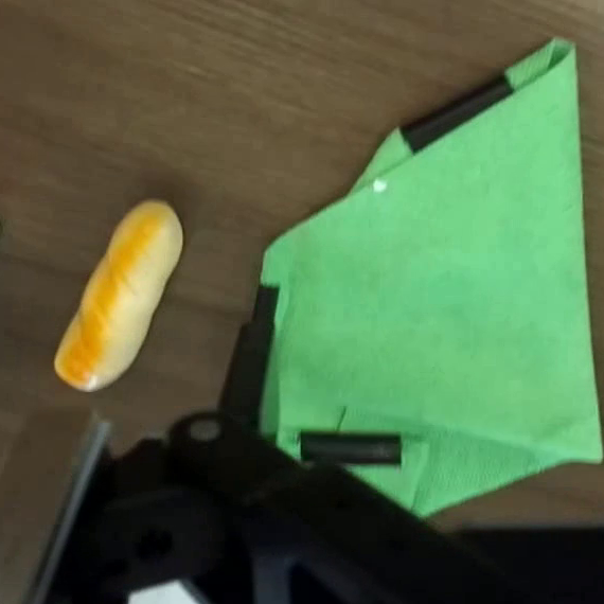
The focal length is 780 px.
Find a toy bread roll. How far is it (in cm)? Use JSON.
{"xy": [119, 297], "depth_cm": 35.0}
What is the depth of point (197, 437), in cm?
11.2
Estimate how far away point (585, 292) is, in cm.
35.7
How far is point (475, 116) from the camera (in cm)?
33.8
